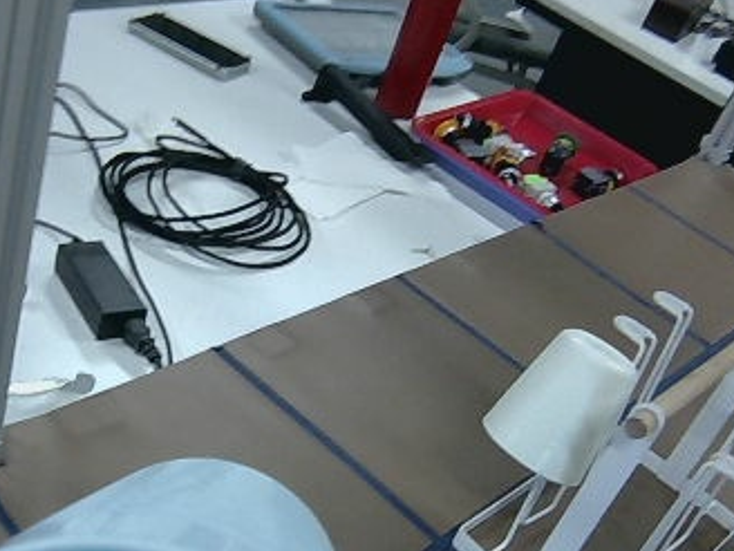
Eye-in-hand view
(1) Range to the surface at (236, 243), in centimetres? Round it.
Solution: about 111cm
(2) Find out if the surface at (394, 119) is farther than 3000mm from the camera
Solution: no
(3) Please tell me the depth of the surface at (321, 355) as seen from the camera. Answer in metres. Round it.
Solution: about 0.87m
